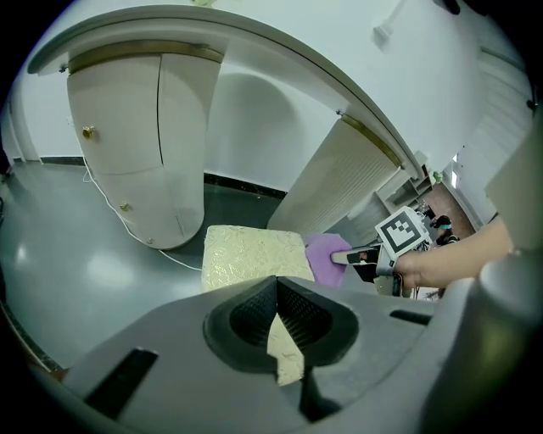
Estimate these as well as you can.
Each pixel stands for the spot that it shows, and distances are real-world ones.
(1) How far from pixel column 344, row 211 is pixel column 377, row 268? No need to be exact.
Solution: 13 inches or so.
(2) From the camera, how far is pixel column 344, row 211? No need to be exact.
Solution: Its depth is about 18 inches.
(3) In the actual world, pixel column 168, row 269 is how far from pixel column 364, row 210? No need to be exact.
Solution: About 68 inches, straight-line.
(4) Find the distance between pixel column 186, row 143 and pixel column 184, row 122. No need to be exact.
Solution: Roughly 2 inches.
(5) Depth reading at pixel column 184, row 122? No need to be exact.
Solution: That's 8 inches.
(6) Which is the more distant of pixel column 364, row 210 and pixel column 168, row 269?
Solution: My answer is pixel column 364, row 210.
